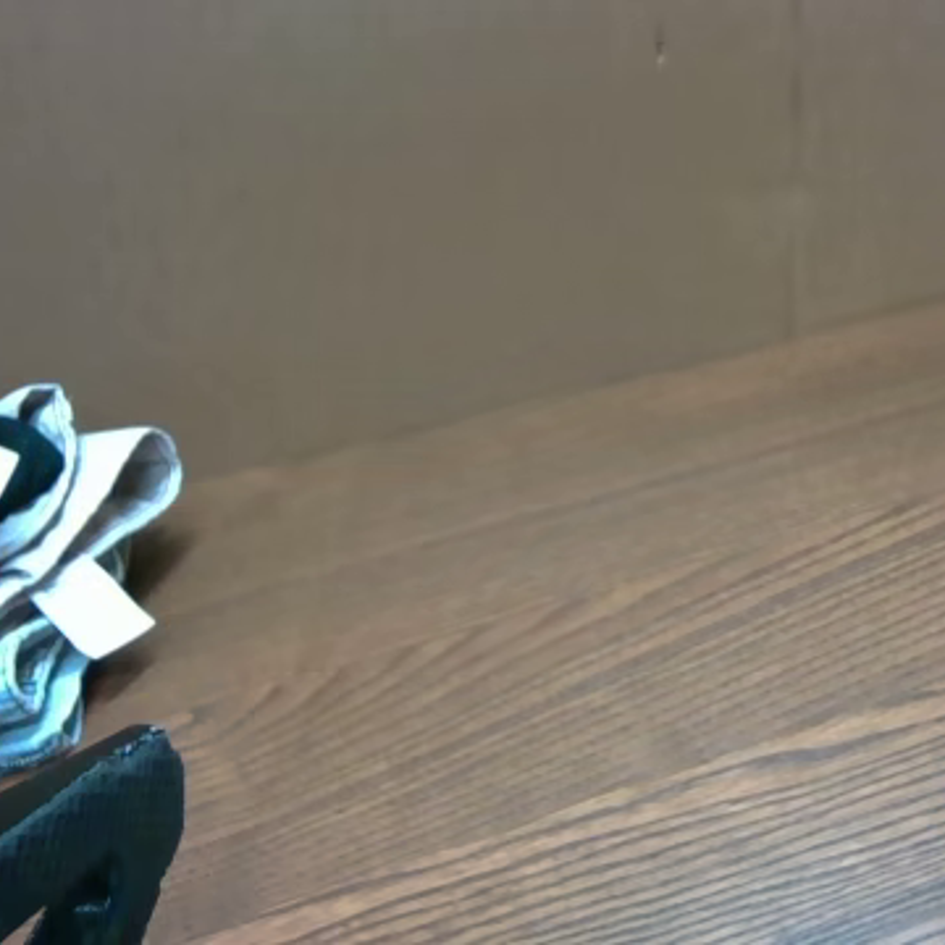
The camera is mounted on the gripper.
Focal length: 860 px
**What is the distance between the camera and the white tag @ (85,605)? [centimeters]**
39.5

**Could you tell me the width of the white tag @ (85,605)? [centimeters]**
4.6

